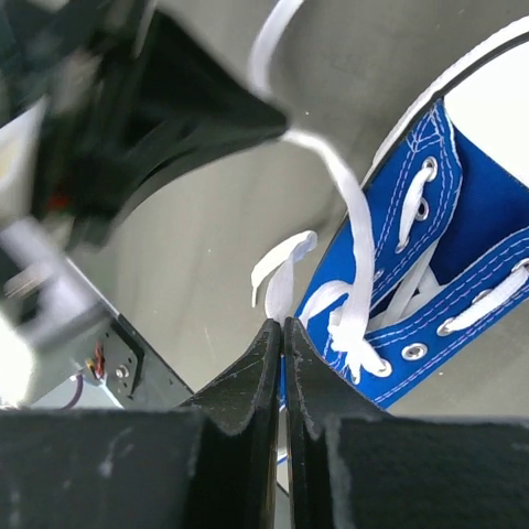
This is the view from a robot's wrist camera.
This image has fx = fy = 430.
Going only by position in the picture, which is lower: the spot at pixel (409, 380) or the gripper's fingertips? the spot at pixel (409, 380)
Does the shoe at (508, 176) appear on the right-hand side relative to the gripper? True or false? true
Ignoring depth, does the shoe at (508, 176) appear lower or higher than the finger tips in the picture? higher
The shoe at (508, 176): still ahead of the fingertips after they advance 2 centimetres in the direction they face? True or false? true
